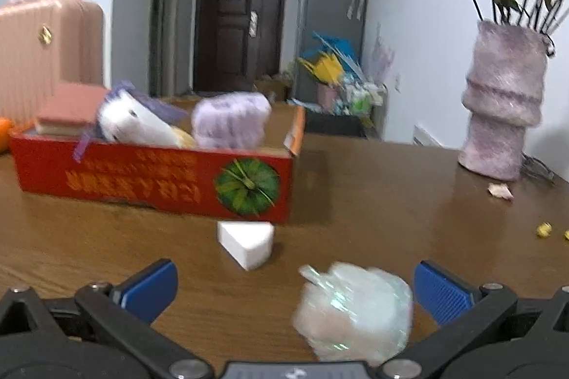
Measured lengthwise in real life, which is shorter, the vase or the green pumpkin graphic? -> The green pumpkin graphic.
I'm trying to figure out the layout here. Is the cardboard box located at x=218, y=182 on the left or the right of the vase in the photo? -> Left.
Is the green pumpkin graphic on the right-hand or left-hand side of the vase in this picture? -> Left.
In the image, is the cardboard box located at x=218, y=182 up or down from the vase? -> Down.
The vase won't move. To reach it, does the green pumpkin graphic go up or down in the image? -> Up.
